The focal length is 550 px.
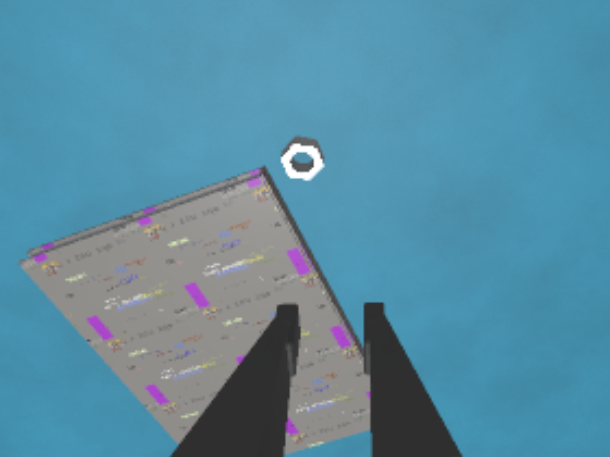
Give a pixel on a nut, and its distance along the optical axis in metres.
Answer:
(297, 166), 0.242 metres

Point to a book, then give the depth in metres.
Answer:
[208,305], 0.285 metres

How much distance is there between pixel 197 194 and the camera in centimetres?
25.8

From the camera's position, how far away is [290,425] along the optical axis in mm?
336

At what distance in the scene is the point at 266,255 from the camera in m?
0.266

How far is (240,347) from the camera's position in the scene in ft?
0.987

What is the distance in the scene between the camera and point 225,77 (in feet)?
0.738

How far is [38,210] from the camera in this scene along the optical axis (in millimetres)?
268
